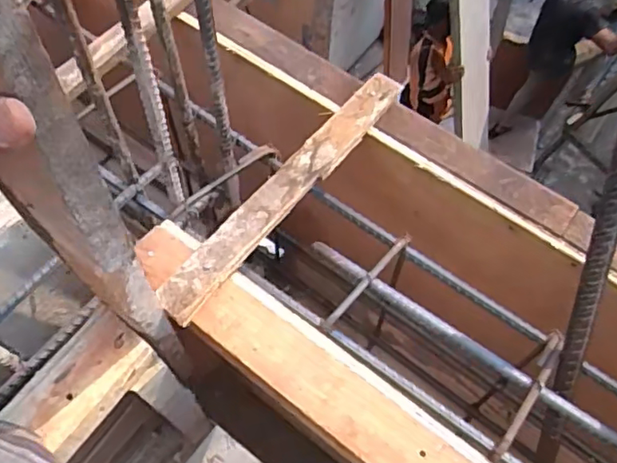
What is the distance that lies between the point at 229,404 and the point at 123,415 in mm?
176

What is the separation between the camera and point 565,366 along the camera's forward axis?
1.745ft

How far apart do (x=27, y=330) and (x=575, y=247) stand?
0.571 meters

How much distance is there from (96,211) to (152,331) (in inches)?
7.85

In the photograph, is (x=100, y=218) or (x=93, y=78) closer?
(x=100, y=218)

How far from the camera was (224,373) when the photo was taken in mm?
789

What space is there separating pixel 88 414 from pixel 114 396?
0.025 m

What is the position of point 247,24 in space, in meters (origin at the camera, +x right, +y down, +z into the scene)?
(-0.069, -0.233, 0.657)

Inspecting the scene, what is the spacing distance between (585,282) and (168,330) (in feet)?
1.177

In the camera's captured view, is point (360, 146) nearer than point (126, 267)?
No

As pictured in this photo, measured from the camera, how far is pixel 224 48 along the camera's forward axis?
65.1 centimetres

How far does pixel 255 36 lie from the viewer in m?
0.650

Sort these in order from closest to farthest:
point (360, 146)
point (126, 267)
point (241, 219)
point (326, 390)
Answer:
point (126, 267) < point (326, 390) < point (241, 219) < point (360, 146)

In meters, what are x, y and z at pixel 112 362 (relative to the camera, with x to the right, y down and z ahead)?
(-0.160, 0.107, 0.478)

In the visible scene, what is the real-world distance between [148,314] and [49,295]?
0.826 ft

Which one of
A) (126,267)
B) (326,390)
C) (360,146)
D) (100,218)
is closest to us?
(100,218)

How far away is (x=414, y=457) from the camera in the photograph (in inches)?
17.76

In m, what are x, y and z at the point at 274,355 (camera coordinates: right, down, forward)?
(-0.028, 0.102, 0.482)

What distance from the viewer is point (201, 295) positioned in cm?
49.0

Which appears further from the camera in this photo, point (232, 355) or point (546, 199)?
point (546, 199)

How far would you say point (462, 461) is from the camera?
0.451 meters

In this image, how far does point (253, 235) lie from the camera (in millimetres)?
519

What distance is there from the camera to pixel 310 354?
1.602 ft
